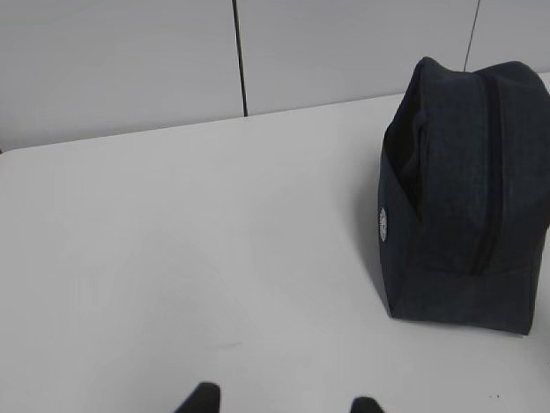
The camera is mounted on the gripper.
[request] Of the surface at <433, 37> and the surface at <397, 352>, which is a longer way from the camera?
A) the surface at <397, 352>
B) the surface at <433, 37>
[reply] B
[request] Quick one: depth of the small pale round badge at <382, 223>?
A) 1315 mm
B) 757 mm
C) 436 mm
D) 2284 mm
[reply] C
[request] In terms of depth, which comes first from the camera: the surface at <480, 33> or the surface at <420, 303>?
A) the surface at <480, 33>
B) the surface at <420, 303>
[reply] B
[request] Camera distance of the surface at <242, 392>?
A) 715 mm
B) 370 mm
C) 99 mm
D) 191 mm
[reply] B
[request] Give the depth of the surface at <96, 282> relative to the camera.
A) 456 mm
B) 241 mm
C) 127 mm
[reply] A
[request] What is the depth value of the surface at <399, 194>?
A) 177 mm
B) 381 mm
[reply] B
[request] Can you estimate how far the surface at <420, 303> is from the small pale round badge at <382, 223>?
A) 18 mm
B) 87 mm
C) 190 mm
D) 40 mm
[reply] B
